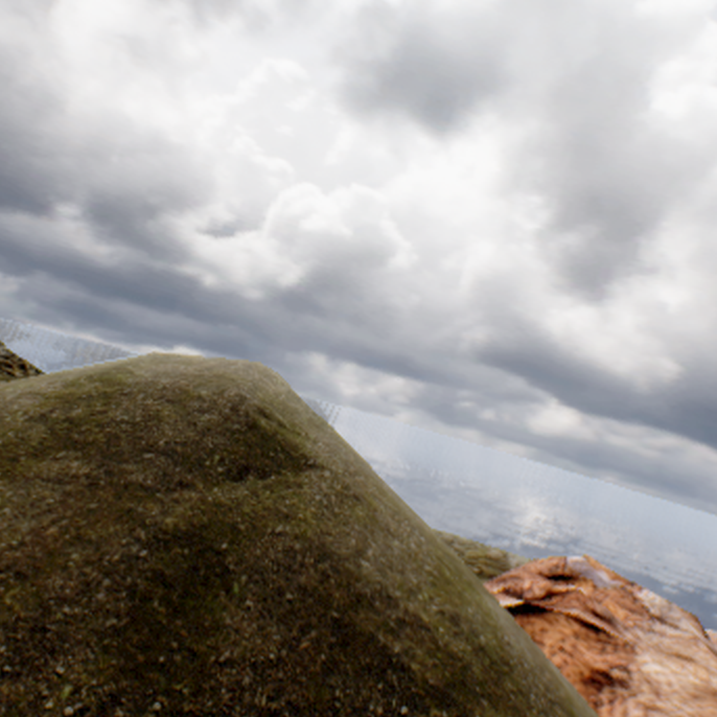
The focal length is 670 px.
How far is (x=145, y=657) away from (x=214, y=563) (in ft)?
4.16

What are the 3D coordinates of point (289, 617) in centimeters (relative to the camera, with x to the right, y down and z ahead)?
(-80, 263, 751)

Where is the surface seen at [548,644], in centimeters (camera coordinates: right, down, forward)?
(446, 682, 1876)

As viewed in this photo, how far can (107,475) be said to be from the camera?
8.43 m

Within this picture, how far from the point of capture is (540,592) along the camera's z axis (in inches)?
899

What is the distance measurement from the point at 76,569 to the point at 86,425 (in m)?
2.57

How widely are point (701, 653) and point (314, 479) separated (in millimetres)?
19768

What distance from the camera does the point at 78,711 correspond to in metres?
6.09

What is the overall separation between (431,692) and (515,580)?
72.0 feet

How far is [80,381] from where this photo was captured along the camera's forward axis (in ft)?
33.9

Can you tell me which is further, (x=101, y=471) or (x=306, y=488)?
(x=306, y=488)

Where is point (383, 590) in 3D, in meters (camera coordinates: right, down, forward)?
(0.20, 2.60, 8.43)

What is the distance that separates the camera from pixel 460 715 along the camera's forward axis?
25.0ft

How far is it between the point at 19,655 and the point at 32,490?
2197 millimetres

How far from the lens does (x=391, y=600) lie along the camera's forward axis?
8382 mm

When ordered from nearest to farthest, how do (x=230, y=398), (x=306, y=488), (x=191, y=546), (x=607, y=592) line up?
1. (x=191, y=546)
2. (x=306, y=488)
3. (x=230, y=398)
4. (x=607, y=592)

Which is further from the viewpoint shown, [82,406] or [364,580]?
[82,406]

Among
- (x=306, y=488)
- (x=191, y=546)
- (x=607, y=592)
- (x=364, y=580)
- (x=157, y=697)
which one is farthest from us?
(x=607, y=592)

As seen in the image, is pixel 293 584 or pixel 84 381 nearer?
pixel 293 584

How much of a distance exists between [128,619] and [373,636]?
258cm

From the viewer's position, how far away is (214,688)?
21.8 feet

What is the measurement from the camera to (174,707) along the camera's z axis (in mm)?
6396

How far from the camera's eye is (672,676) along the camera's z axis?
1812cm
